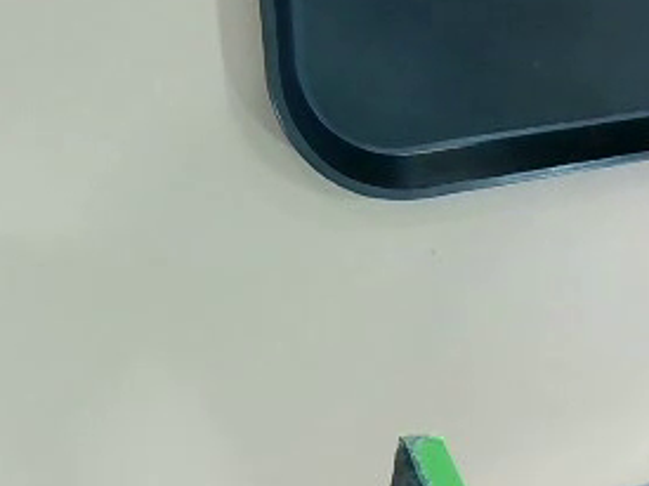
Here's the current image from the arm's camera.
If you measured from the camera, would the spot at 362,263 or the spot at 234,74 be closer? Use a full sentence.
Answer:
The spot at 362,263 and the spot at 234,74 differ in depth, and the closer of them is the spot at 234,74.
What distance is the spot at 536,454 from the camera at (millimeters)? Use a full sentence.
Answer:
The distance between the lens and the spot at 536,454 is 443 millimetres.
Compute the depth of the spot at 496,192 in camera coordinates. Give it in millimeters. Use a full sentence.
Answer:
Seen from the camera, the spot at 496,192 lies at a depth of 358 millimetres.
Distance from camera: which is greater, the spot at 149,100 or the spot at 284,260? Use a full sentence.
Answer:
Of the spot at 149,100 and the spot at 284,260, the one sitting further away is the spot at 284,260.
